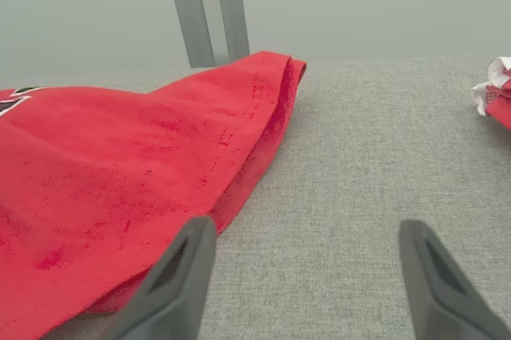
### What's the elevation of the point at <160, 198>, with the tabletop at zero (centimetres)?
2 cm

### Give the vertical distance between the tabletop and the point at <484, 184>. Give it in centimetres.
0 cm

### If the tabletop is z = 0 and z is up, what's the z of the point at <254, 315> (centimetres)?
0 cm

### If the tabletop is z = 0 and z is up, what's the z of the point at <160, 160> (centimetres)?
2 cm

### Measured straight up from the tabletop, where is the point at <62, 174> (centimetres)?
3 cm

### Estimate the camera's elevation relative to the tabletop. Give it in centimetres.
16 cm

